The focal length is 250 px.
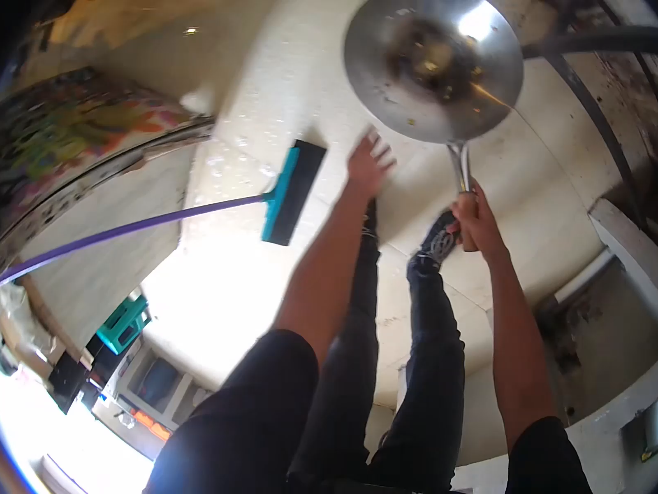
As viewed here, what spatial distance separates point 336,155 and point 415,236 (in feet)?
1.179

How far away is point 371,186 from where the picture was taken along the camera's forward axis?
425mm

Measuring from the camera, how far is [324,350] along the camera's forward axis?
0.264 meters

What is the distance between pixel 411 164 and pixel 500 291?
457 mm

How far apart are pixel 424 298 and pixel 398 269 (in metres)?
0.285

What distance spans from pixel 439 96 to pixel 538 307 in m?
0.922

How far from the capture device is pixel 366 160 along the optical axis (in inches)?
17.28

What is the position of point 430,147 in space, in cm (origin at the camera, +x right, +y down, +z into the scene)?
(27.9, -28.0, 62.9)

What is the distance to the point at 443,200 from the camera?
0.692m

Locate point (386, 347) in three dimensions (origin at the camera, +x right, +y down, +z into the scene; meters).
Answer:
(0.259, 0.467, 1.083)

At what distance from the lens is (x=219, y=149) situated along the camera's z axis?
77.0 centimetres

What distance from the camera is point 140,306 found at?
1542mm

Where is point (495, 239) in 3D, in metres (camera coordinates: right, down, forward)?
(0.292, -0.015, 0.375)

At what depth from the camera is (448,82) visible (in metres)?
0.426

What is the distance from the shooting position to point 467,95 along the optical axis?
422mm

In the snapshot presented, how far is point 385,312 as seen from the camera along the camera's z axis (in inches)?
39.69
